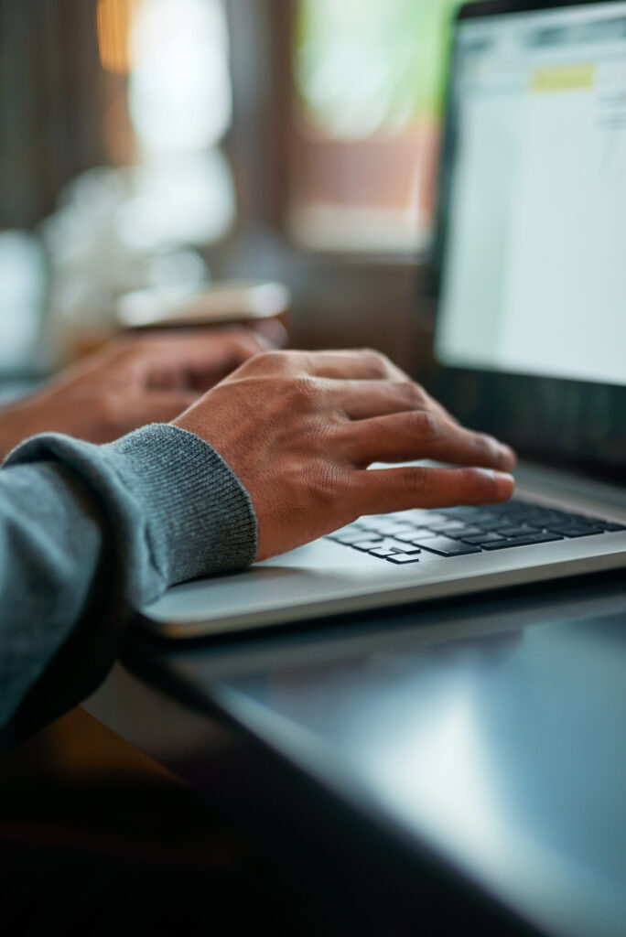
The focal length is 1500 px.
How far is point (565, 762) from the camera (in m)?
0.397
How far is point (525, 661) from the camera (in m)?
0.453
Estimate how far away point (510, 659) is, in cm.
45.4
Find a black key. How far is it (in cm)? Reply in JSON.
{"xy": [522, 541], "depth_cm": 52.7}
